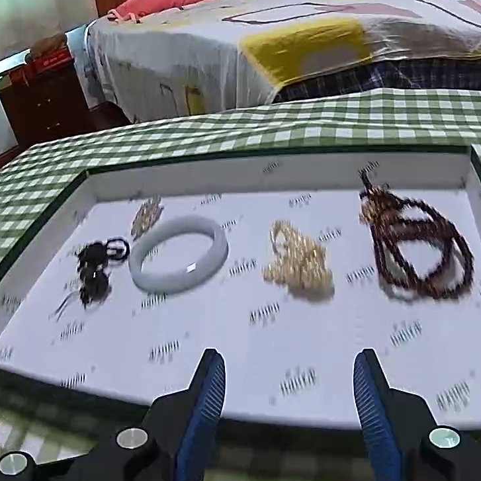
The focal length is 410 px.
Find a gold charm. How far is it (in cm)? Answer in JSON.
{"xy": [298, 267], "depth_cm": 22.4}
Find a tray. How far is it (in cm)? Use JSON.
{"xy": [472, 354], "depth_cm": 18.3}
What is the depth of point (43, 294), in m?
0.27
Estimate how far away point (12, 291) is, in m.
0.25
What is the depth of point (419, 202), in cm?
25.1
